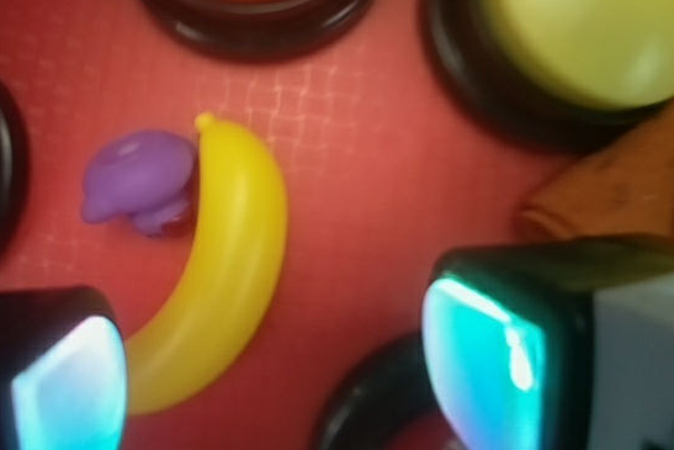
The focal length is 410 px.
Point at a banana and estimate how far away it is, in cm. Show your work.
Position in the image: (219, 253)
Edge pixels: (173, 404), (257, 136)
Apparent size = √((257 − 173)² + (404 − 136)²) = 281 px
True size ≈ 7.6 cm
Depth = focal length × true size ÷ apparent size = 410 × 7.6 ÷ 281 = 11.1 cm
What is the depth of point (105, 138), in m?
0.13
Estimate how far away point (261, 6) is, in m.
0.11
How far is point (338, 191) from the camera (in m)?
0.12
